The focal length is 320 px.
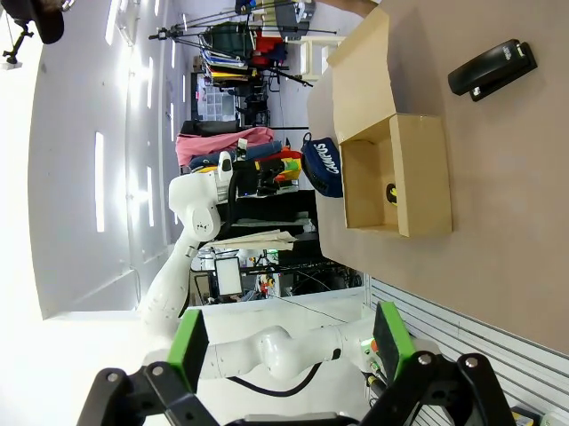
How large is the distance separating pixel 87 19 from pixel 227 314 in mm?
3309

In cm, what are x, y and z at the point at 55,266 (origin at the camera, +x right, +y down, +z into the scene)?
(-180.1, 37.4, 207.5)

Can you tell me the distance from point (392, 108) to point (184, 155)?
1.933 metres

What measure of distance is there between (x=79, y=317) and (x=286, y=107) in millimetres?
4347

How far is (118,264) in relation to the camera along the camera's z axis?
351.2 centimetres

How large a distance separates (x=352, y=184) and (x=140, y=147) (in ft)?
15.838

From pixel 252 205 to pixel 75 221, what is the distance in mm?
1729

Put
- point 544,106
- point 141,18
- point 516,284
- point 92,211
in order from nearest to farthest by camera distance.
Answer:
point 544,106
point 516,284
point 92,211
point 141,18

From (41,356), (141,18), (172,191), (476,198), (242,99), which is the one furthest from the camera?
(242,99)

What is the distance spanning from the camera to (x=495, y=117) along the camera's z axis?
13.15 inches

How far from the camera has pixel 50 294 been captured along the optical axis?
192.1 centimetres

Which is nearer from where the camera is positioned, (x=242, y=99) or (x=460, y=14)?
(x=460, y=14)

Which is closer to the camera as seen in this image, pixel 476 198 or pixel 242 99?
pixel 476 198

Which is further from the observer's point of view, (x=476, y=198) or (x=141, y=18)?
(x=141, y=18)

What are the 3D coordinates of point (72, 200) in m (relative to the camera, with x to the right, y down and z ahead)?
(-1.916, -0.172, 2.480)

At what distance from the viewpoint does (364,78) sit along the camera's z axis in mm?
517

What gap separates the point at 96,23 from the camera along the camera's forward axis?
2.742 meters

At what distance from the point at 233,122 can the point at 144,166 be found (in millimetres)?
3282

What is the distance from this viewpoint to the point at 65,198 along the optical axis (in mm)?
2338

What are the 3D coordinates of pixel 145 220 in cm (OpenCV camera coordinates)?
(-220.5, 2.2, 479.8)

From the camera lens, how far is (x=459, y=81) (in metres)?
0.332

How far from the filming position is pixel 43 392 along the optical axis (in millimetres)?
1646

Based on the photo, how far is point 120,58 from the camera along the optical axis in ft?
12.031
